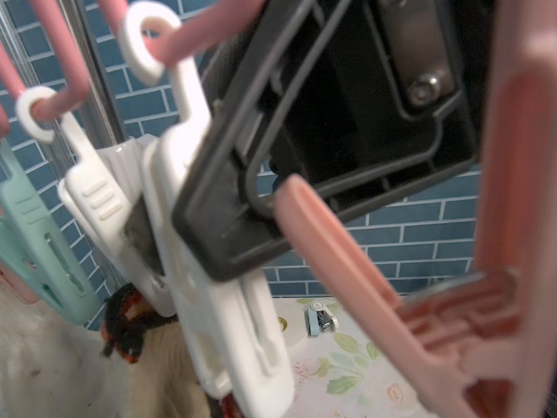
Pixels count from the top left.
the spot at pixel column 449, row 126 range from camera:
3.2 inches.
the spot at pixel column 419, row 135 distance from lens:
3.2 inches.
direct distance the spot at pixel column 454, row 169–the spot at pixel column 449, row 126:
0.4 inches.
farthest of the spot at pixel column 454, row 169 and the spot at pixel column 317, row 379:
The spot at pixel column 317, row 379.
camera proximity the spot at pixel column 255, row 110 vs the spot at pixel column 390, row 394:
The spot at pixel column 255, row 110.
